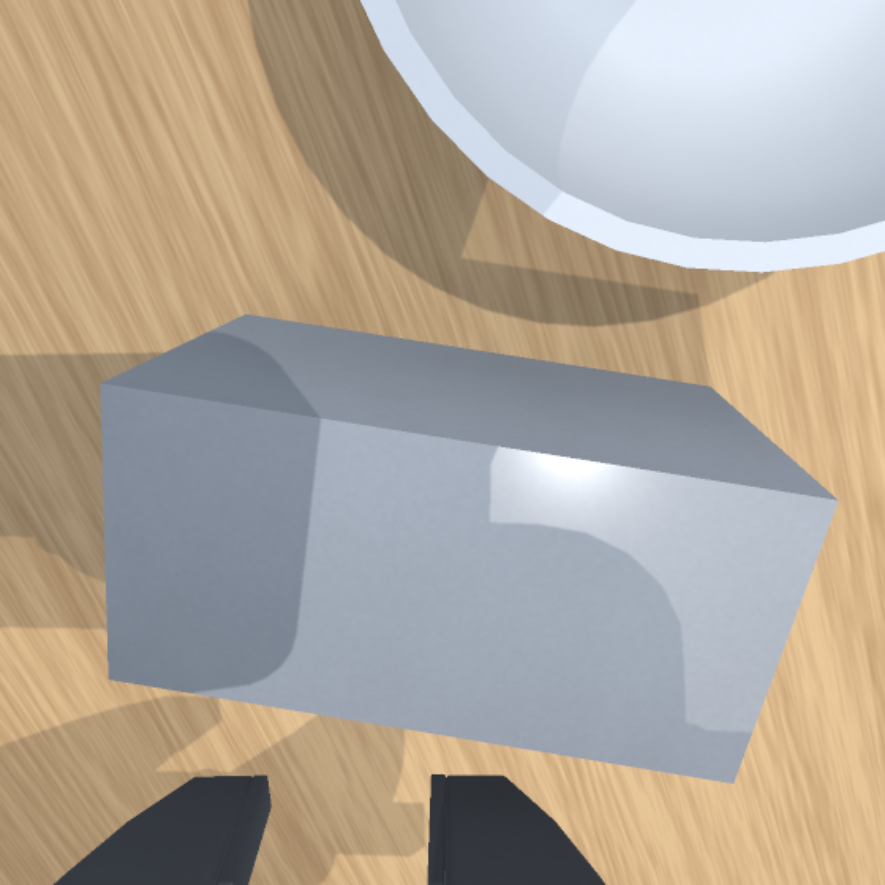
To bring the fingertips to the block, the gripper must move 1 centimeter to the right, 4 centimeters up and 1 centimeter back.
To bring the fingertips to the spot at pixel (416, 152), the gripper must move 1 centimeter to the right, 8 centimeters up and 3 centimeters forward.
To bring the fingertips to the spot at pixel (139, 76), the gripper must move 3 centimeters to the left, 9 centimeters up and 3 centimeters forward.
To bring the fingertips to the spot at pixel (87, 299), the gripper must move 4 centimeters to the left, 6 centimeters up and 3 centimeters forward.
